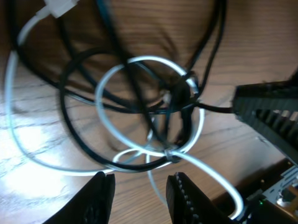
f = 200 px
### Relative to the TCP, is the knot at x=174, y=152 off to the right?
Yes

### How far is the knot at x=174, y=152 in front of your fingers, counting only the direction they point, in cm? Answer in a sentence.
For the fingertips to be even with the knot at x=174, y=152, the arm must advance 9 centimetres.

